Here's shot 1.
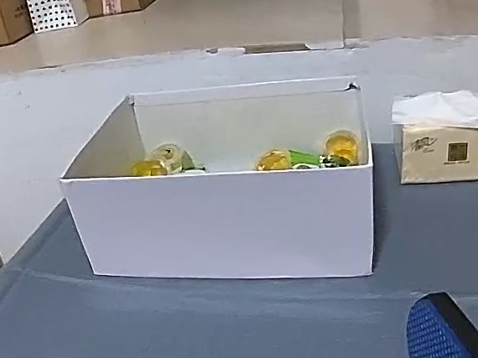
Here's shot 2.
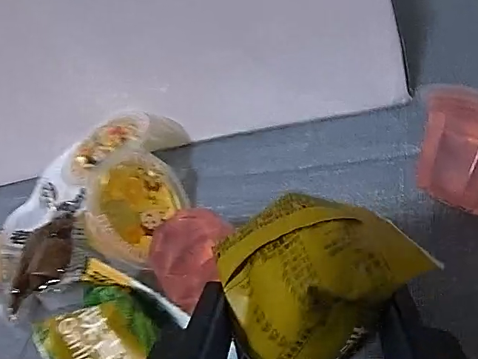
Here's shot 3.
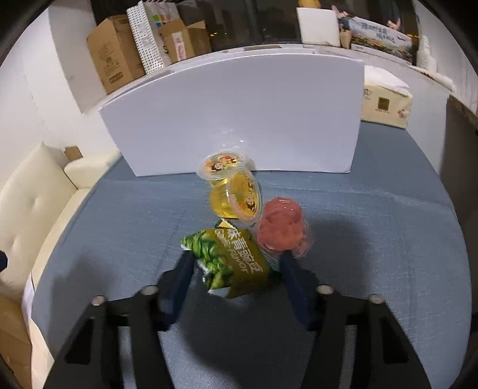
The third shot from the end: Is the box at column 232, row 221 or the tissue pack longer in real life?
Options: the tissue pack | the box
the box
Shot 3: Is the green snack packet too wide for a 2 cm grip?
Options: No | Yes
Yes
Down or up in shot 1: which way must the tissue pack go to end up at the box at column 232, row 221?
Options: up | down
down
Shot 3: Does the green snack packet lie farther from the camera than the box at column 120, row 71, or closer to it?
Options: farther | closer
closer
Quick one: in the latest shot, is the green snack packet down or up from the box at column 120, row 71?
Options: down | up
down
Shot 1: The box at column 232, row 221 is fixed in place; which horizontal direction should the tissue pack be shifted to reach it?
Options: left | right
left
